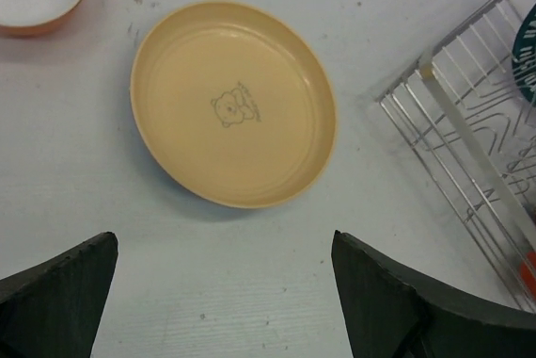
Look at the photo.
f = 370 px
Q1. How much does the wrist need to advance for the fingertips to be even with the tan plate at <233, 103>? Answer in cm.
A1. 21.8 cm along the approach axis.

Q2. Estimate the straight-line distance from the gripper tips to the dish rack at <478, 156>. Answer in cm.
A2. Looks like 28.9 cm.

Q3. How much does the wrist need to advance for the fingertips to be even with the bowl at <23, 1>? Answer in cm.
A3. 25.9 cm ahead.

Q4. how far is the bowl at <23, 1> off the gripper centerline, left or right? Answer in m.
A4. Something like 0.181 m to the left.

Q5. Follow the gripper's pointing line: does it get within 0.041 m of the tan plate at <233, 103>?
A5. no

